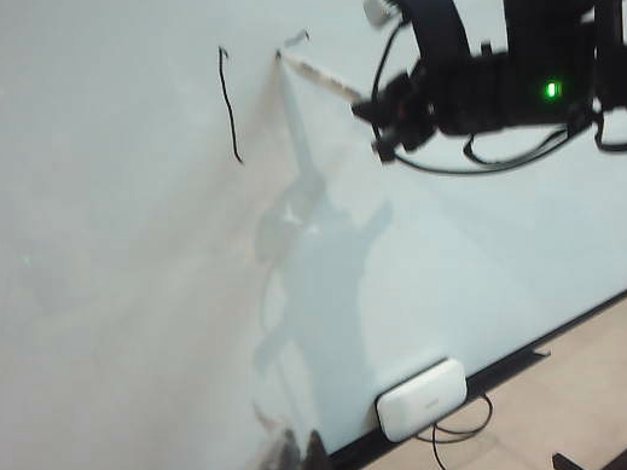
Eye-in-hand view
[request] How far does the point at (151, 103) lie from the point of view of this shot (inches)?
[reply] around 19.7 in
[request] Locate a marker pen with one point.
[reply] (319, 74)
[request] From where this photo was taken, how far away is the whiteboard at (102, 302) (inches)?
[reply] around 20.4 in
